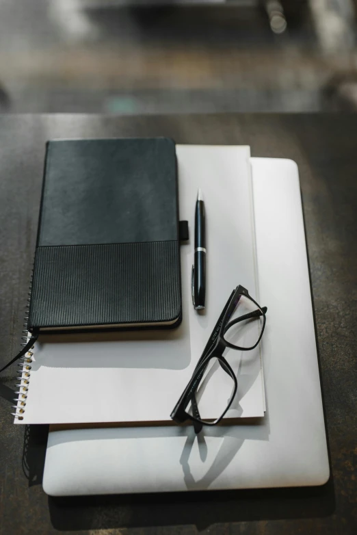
Euclidean the pen clip seen at 193,284–the eyeglasses seen at 219,364 = 7.4 cm.
depth of the pen barrel seen at 200,279 = 55.2 cm.
sensor-to-spiral notebook seen at 159,353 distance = 53.1 cm.
distance camera to the black leather notebook seen at 107,237 = 55.7 cm.
